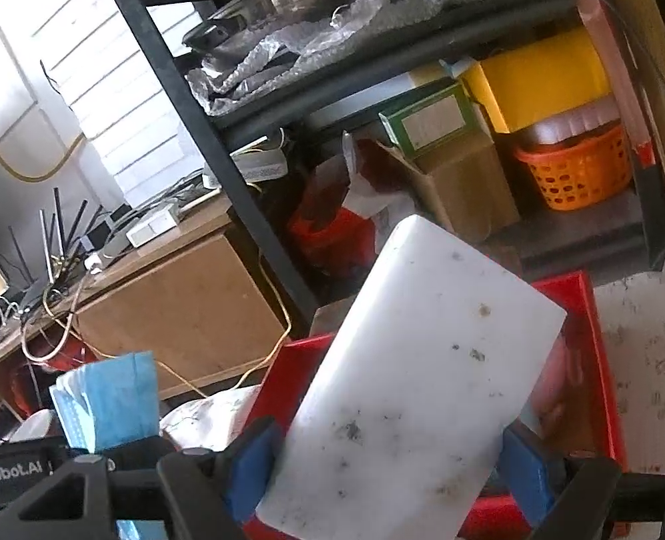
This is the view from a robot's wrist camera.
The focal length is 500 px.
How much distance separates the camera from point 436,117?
75.3cm

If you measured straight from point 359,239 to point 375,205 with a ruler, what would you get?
6.9cm

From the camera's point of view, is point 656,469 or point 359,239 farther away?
Point 359,239

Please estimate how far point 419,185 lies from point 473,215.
10.1cm

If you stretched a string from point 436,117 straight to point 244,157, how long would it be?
34.2cm

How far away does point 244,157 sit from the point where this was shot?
86.8cm

